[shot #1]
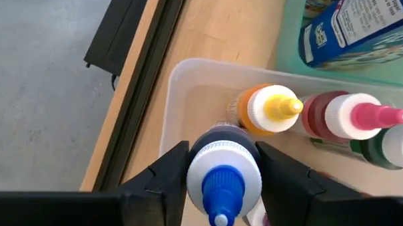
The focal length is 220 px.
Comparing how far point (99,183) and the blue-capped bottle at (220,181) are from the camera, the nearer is the blue-capped bottle at (220,181).
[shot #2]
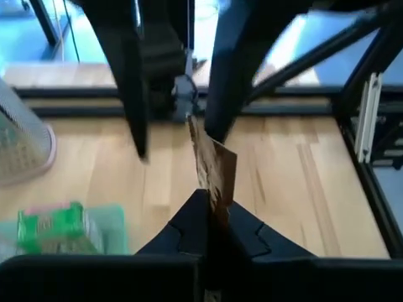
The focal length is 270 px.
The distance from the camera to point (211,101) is 12.5 centimetres.
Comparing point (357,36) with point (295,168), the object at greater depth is point (295,168).
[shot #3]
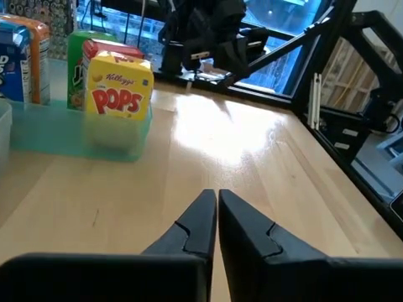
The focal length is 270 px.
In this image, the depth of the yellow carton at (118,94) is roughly 32.7 centimetres.
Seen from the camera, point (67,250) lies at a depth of 22.9 centimetres.
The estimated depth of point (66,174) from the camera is 30.8 centimetres.
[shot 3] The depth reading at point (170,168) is 37.6 centimetres.
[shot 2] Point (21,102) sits 42.0 centimetres from the camera.
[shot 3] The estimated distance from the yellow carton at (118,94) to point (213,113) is 29.7 centimetres.
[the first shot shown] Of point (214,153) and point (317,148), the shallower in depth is point (214,153).
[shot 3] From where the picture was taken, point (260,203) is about 36.2 centimetres away.
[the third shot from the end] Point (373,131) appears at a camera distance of 11.8 centimetres.
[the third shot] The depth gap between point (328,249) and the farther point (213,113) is 27.6 centimetres.
